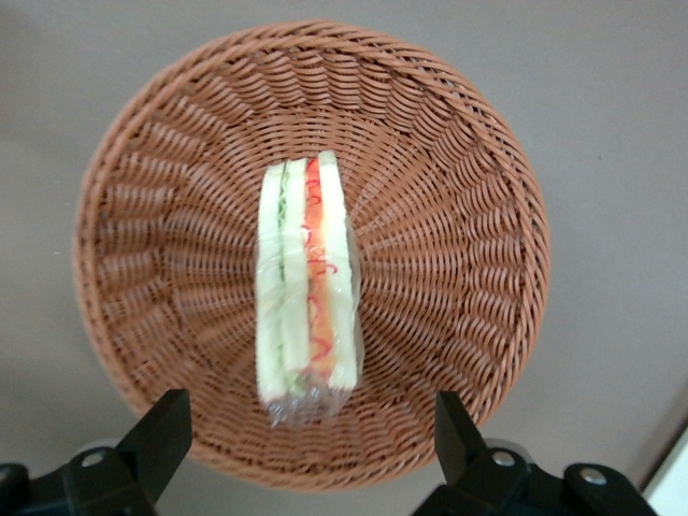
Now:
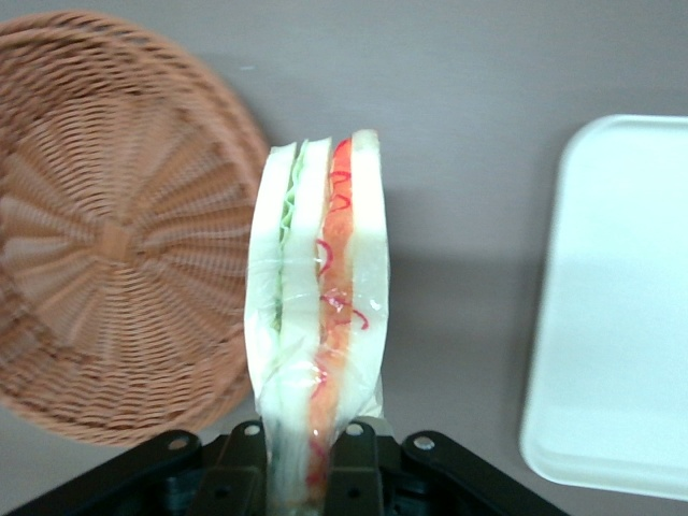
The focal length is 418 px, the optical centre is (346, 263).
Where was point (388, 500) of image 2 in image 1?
on the gripper
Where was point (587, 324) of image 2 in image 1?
out of view
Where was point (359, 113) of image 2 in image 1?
[592, 242]
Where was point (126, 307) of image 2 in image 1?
hidden
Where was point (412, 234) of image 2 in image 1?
[585, 363]
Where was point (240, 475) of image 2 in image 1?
on the gripper
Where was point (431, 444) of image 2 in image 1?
on the gripper
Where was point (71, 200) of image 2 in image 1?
hidden
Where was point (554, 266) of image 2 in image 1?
out of view
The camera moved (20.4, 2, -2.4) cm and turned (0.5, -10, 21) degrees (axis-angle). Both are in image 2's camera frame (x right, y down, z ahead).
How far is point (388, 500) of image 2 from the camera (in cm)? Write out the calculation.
Match in image 1: it moves with the camera, so can't triangulate
Estimated depth ≈ 10.4 cm
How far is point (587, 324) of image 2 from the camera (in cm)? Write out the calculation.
Match in image 1: out of view, so can't triangulate
Estimated depth ≈ 29.9 cm
